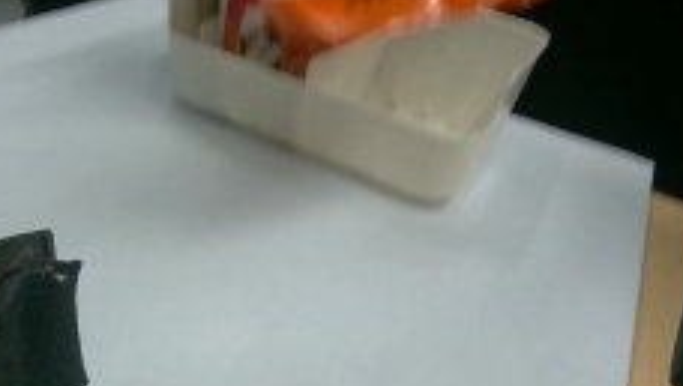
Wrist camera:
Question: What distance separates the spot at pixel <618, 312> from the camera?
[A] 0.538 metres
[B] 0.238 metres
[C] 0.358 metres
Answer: C

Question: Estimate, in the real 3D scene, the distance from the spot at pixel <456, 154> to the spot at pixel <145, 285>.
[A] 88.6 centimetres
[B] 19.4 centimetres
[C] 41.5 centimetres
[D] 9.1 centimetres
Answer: B

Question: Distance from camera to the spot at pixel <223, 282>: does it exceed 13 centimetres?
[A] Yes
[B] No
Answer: A

